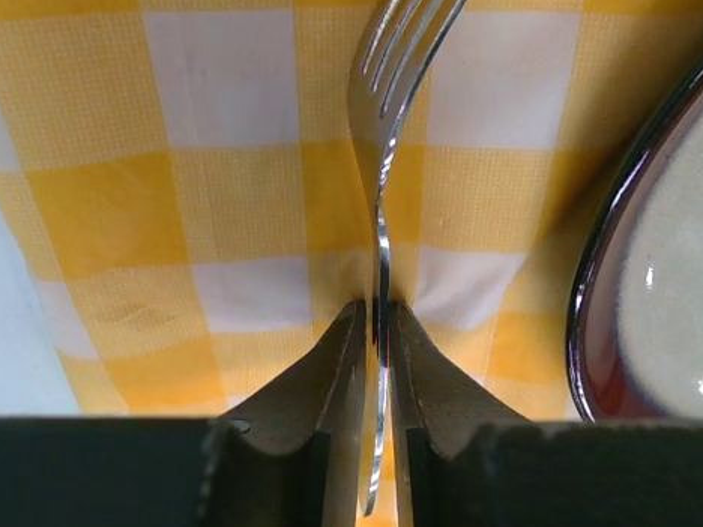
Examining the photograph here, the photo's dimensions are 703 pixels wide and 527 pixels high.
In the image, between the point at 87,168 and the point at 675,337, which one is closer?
the point at 87,168

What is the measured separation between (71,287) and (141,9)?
63 millimetres

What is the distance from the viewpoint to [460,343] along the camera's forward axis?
5.97 inches

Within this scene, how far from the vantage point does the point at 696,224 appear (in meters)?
0.123

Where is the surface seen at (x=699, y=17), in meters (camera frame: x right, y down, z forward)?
(0.061, -0.043, 0.098)

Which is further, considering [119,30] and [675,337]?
[675,337]

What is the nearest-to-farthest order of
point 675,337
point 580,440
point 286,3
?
1. point 580,440
2. point 286,3
3. point 675,337

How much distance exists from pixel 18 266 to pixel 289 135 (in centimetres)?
7.1

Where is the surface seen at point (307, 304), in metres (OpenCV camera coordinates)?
(-0.010, 0.010, 0.142)

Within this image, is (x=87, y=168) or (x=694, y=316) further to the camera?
(x=694, y=316)

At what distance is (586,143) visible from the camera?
11.3 centimetres

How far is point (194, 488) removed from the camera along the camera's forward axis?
3.3 centimetres

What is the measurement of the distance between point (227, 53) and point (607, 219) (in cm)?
7.5

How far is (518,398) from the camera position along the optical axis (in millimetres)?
169

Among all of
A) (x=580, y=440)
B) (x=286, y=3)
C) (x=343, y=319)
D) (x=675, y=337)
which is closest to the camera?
(x=580, y=440)

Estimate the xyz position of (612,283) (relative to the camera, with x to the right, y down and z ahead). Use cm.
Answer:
(5.8, 0.4, 12.9)

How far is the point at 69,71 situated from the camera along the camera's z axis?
10.2cm

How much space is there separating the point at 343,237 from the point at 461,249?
0.087 ft

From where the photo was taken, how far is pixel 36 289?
132 millimetres

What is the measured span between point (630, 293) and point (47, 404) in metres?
0.157

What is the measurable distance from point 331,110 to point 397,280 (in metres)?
0.044

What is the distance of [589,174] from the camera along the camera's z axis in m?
0.118

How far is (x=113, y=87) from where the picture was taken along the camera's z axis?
0.344 ft
